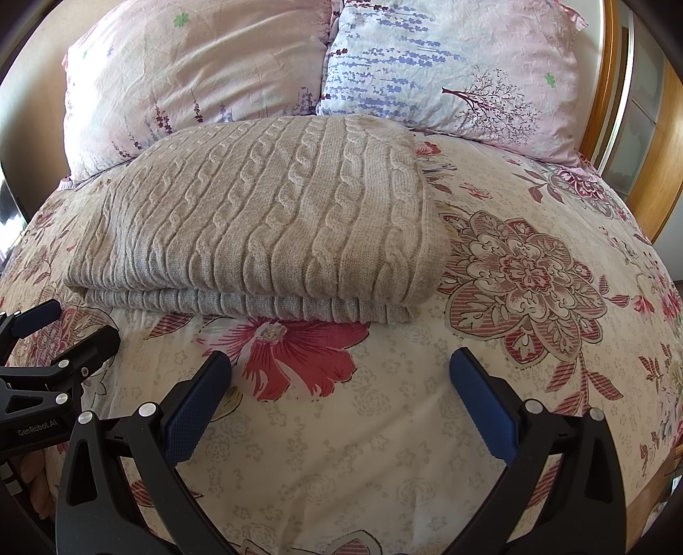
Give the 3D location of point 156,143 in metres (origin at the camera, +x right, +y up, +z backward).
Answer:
(-0.178, 0.129, -0.183)

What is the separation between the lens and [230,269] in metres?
0.098

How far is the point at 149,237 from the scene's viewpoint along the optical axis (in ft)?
0.340

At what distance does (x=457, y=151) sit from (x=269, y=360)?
29.0 cm

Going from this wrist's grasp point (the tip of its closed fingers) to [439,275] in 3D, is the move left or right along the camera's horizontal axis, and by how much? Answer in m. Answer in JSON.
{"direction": "right", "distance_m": 0.034}

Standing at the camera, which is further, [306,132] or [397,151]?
[306,132]

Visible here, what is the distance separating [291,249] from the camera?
96 millimetres

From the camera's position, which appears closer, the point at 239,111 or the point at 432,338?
the point at 432,338

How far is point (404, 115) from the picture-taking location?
0.894ft

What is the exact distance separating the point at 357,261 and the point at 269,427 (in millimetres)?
75

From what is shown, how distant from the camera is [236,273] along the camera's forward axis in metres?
0.098

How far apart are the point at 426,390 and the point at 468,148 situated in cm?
29.2

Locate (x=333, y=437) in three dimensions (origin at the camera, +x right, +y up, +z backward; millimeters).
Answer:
(-3, -63, -89)

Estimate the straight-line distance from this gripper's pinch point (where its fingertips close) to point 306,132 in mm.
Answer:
142

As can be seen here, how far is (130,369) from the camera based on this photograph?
0.102 meters

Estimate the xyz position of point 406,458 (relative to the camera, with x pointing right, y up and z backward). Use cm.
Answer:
(2.5, -7.0, -8.2)

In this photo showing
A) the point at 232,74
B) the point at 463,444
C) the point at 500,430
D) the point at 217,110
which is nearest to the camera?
the point at 500,430

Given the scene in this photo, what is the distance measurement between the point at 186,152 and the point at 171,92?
207 millimetres

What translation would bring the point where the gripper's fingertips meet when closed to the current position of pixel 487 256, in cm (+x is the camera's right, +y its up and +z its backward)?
(9.4, 5.0, -2.3)

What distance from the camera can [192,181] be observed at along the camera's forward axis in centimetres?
13.1

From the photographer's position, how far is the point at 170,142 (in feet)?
0.571

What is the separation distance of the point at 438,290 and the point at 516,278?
2.28 inches

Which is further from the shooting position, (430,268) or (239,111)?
(239,111)

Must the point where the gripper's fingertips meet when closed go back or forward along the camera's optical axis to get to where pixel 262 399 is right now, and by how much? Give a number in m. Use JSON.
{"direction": "back", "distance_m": 0.030}

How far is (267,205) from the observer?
0.119 m

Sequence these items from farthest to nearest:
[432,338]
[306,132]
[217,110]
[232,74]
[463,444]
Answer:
1. [217,110]
2. [232,74]
3. [306,132]
4. [432,338]
5. [463,444]

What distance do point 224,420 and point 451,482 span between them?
96 millimetres
